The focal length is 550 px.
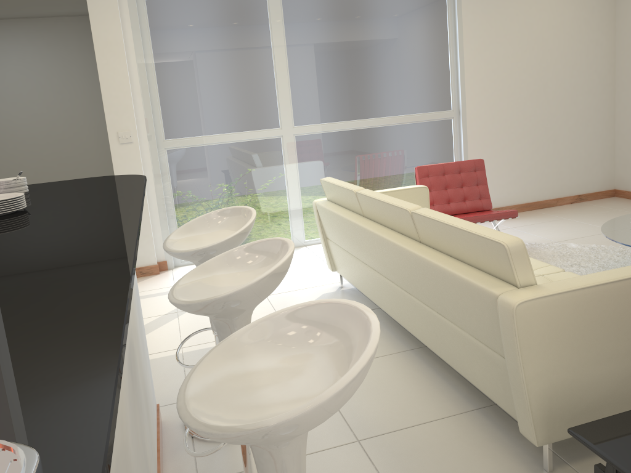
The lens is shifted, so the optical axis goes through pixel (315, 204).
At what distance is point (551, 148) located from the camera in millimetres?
6488

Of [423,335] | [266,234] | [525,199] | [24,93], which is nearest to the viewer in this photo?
[423,335]

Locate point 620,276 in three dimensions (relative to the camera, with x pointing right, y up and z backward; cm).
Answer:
(113, -27, -202)

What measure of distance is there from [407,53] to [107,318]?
18.3 ft

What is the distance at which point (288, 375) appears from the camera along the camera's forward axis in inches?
47.5

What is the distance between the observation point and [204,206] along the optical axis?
550 cm

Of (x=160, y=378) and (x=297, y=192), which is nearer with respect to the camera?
(x=160, y=378)

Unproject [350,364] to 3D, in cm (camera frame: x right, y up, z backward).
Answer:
(7, -34, -115)

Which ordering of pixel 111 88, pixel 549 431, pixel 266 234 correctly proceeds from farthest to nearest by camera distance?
pixel 266 234
pixel 111 88
pixel 549 431

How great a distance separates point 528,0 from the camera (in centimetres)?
611

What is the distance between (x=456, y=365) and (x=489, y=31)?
179 inches

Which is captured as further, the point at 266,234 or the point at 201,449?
the point at 266,234

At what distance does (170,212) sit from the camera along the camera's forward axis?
17.7 ft

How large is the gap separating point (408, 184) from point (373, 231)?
10.2ft

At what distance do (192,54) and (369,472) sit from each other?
4.21 metres

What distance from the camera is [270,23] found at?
542cm

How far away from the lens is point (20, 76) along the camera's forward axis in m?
8.44

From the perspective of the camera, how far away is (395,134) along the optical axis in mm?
5970

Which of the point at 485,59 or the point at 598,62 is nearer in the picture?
the point at 485,59

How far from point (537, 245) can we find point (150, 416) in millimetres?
3951

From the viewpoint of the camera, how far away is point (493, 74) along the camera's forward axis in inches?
241

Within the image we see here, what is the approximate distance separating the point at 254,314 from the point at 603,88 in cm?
517

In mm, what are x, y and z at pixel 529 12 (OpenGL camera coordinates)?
(2410, 2159, -6141)
